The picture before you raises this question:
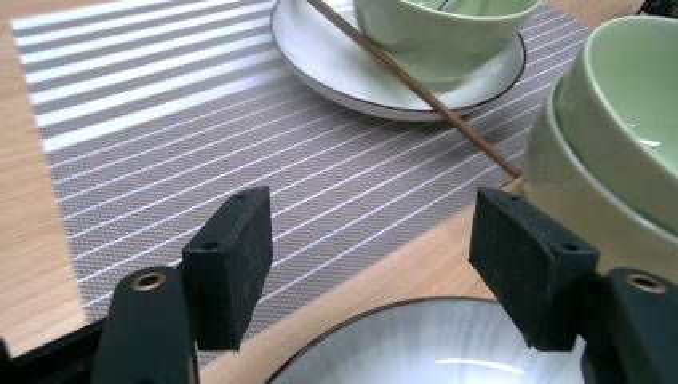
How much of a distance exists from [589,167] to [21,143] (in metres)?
0.292

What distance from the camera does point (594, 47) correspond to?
0.528ft

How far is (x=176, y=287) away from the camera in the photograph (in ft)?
0.211

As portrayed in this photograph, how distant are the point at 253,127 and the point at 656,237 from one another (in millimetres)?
206

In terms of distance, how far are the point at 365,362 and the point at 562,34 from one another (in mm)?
353

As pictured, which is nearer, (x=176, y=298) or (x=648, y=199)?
(x=176, y=298)

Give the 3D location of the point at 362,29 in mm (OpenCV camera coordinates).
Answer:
(16, -108, 229)

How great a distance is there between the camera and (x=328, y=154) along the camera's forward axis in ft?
0.711

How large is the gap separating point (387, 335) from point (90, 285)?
13.7 cm

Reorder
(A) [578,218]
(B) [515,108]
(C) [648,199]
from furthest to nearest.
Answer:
(B) [515,108] > (A) [578,218] > (C) [648,199]

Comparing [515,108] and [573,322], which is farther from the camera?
[515,108]

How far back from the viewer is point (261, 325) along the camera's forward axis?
156 mm

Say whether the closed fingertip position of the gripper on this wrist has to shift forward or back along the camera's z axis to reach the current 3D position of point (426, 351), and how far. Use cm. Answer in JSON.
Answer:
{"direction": "forward", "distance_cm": 2.0}

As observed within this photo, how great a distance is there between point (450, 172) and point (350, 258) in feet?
0.287

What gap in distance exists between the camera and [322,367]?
11.9 centimetres

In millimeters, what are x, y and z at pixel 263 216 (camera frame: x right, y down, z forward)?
(-21, 7, 96)

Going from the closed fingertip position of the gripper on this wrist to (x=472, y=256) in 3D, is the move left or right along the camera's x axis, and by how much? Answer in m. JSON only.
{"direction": "right", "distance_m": 0.030}

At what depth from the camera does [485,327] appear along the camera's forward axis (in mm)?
131

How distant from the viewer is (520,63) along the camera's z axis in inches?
9.31

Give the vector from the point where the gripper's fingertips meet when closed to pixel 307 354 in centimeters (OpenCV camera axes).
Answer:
(-2.1, 4.7, 0.2)

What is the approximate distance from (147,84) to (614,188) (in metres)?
0.270

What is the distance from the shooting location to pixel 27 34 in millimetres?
256

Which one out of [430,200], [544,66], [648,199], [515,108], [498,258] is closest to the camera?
[498,258]

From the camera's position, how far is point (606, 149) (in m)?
0.128

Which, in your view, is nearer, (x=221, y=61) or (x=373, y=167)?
(x=373, y=167)

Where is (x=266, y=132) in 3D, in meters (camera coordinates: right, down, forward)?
(-0.046, -0.039, 0.222)

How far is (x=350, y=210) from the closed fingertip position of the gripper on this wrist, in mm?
82
